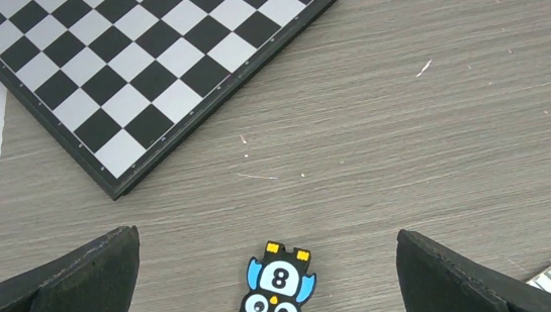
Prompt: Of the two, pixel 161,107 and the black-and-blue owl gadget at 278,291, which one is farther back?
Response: pixel 161,107

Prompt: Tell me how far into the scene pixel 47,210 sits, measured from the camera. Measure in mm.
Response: 397

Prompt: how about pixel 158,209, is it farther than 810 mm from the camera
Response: no

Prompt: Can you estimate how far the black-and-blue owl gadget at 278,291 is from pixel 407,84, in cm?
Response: 22.9

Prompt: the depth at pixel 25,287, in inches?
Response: 3.5

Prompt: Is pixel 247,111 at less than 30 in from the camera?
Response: yes

